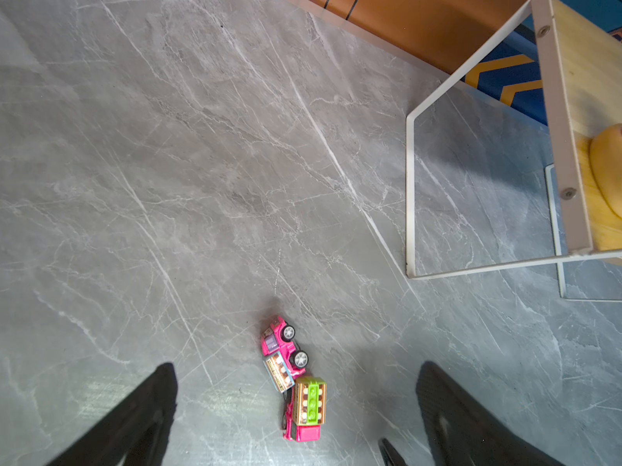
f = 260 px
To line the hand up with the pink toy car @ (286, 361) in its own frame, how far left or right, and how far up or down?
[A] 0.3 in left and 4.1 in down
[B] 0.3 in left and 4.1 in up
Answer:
A
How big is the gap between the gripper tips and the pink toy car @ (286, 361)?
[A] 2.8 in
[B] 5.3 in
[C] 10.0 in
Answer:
B
